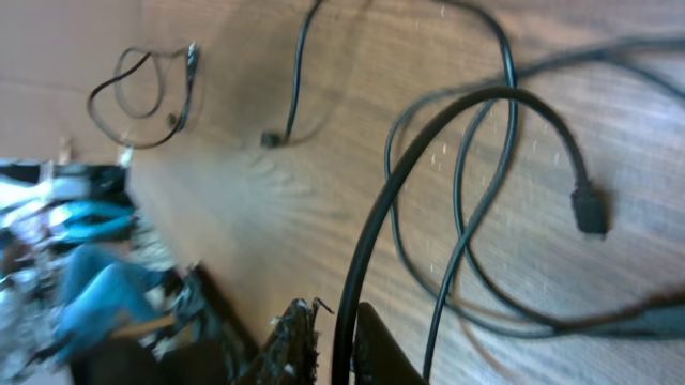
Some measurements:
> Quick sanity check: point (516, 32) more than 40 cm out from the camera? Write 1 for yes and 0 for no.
0
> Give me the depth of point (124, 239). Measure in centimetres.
I'd say 314 cm.
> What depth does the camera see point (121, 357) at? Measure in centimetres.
Looks like 31 cm.
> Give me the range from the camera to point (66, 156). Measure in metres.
Close to 0.67 m.
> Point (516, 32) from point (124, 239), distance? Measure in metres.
roughly 3.63 m
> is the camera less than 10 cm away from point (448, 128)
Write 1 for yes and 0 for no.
0
